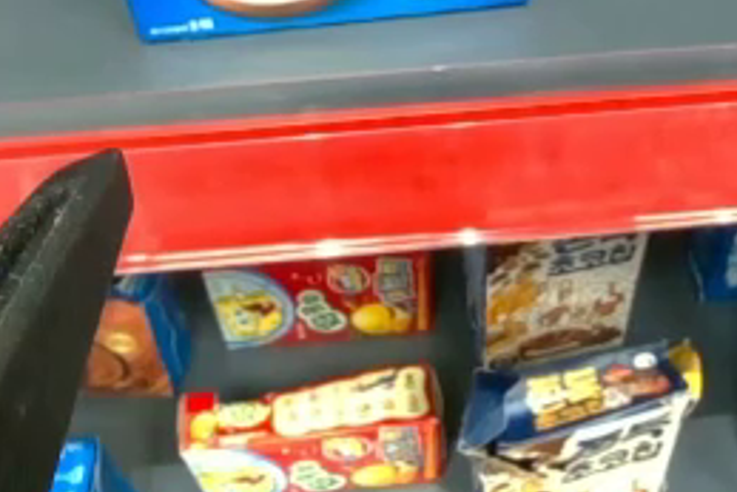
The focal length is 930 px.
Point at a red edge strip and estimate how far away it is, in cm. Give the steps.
Position in the image: (422, 174)
Endpoints: (412, 105), (423, 247)
Apparent span = sqrt((423 - 412)^2 + (247 - 105)^2) = 142 px
Real span: about 4.0 cm
Depth = focal length * real span / apparent span = 930 * 4.0 / 142 = 26.2 cm
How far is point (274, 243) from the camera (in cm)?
25.7
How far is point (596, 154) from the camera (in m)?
0.251
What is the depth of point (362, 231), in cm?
25.8
